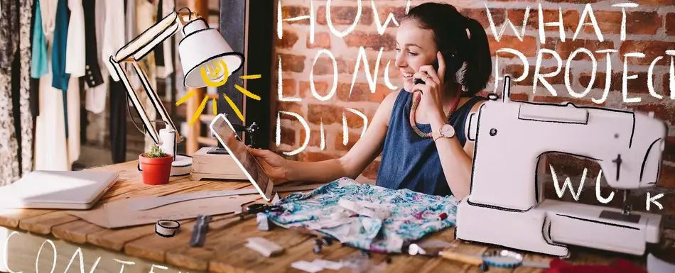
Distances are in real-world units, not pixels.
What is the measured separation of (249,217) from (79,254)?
0.41 meters

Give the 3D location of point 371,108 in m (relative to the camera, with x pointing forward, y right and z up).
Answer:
(2.56, 0.15, 0.12)

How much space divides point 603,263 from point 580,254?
6cm

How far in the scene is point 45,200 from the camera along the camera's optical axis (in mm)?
1596

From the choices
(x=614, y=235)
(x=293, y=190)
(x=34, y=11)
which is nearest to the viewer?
(x=614, y=235)

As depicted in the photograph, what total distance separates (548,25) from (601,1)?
7.6 inches

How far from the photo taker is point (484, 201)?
140 cm

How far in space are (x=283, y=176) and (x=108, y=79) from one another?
2357mm

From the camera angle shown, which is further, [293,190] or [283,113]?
[283,113]

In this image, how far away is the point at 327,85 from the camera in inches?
104

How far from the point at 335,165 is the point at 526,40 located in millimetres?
855

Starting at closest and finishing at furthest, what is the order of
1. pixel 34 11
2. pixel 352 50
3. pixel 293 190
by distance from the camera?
pixel 293 190 < pixel 352 50 < pixel 34 11

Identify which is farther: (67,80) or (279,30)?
(67,80)

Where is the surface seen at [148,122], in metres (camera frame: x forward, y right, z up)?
(2.01, -0.64, 0.05)

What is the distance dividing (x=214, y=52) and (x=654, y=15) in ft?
4.83

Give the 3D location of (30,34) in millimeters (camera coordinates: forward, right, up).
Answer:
(3371, -1745, 582)

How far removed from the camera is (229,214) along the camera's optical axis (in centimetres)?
157

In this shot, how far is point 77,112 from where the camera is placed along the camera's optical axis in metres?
3.75

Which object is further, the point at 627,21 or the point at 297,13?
the point at 297,13

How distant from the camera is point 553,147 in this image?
133 cm

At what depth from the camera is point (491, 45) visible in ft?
7.45

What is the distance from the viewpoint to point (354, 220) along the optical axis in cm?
147

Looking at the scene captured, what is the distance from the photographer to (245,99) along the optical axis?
8.65 feet
